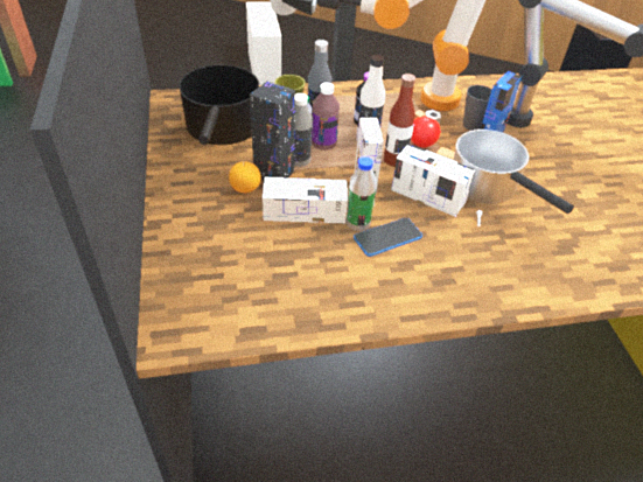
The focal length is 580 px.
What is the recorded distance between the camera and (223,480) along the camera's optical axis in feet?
5.805

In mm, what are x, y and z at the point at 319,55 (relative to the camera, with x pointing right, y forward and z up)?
(-5, 1411, 450)

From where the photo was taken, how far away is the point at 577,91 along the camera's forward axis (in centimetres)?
175.5

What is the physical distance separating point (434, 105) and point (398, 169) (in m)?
0.391

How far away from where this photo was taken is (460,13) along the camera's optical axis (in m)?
1.470

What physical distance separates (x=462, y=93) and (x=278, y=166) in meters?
0.694

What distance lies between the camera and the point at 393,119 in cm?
136.5

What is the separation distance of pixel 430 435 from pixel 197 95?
1.287m

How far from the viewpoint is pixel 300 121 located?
1.345 meters

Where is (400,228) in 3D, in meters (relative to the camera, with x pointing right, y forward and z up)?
(0.177, 1.285, 0.029)

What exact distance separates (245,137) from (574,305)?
878 mm

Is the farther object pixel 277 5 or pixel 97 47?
pixel 277 5

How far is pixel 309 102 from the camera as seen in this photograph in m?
1.497

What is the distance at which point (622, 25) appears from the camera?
135.0 centimetres

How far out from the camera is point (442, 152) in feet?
4.796

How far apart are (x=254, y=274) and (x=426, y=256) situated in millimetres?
368

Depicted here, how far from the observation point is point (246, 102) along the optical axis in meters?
1.426

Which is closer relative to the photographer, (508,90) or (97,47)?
(97,47)

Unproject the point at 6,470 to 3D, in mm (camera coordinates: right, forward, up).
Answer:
(-953, 1765, -696)

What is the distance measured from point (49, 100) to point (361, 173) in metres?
0.643
